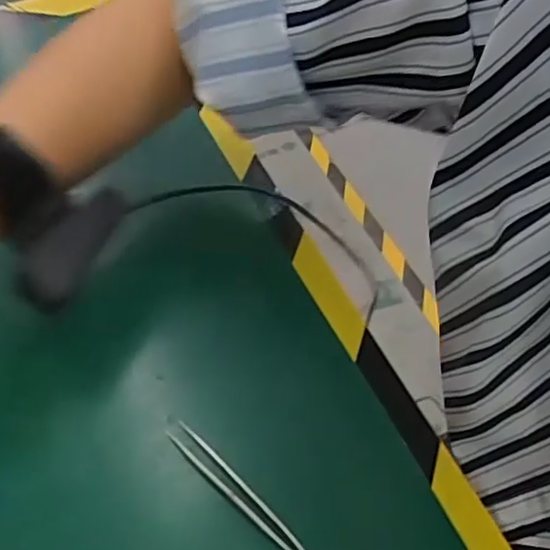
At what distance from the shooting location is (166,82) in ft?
1.04

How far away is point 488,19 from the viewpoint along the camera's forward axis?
218 mm

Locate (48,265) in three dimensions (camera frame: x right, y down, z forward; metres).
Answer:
(-0.111, -0.005, 0.299)

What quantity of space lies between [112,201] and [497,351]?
0.680 feet

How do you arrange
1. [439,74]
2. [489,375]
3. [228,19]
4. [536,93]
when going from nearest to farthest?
[536,93] → [439,74] → [228,19] → [489,375]

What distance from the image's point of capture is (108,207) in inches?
12.94

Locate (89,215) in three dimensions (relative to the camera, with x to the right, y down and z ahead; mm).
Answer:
(-98, -32, 322)

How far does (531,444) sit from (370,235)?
3.441 ft

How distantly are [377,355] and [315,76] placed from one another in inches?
6.07

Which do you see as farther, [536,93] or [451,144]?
[451,144]

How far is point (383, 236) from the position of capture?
1354mm

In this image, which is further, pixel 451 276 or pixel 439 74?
pixel 451 276

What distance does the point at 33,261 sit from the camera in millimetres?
295

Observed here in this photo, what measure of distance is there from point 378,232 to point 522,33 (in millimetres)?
1180

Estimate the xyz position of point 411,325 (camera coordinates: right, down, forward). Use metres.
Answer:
(0.262, 0.097, 1.212)

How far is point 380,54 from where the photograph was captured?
25.9cm

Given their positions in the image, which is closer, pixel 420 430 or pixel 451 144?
pixel 451 144

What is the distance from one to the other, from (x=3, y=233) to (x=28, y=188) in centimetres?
2.7

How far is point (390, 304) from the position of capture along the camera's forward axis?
49.34 inches

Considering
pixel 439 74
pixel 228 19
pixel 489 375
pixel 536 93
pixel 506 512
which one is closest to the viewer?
pixel 536 93

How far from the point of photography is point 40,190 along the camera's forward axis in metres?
0.30

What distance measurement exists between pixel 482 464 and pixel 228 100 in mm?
253

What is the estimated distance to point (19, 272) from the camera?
0.958 feet
